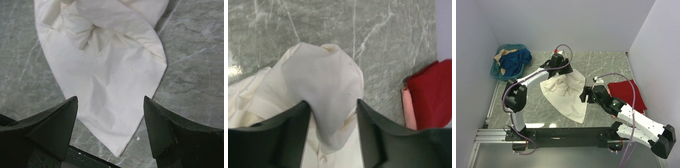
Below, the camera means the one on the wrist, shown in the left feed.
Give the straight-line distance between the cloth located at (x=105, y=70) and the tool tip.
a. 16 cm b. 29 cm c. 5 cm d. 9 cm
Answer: a.
